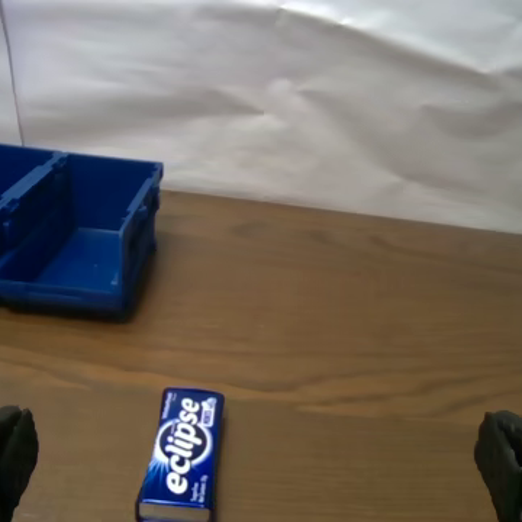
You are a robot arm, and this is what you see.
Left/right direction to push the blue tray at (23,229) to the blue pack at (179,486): right.
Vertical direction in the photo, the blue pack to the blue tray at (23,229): up.
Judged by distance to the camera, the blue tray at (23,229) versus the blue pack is farther.
